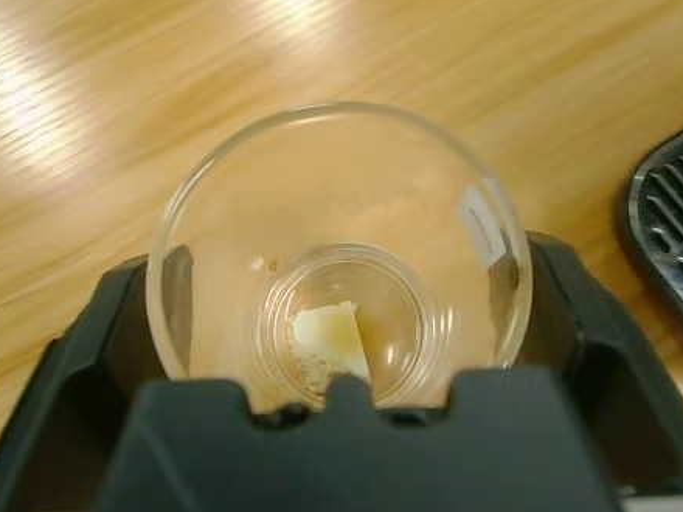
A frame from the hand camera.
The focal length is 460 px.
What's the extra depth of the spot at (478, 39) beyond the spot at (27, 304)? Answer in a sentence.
Behind the spot at (27, 304), at a greater camera distance, sits the spot at (478, 39), by 3.2 cm.
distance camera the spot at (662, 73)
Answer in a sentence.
The camera sees the spot at (662, 73) at a depth of 19.5 cm.
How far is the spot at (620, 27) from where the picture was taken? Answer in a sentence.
The scene depth at the spot at (620, 27) is 20.2 cm.
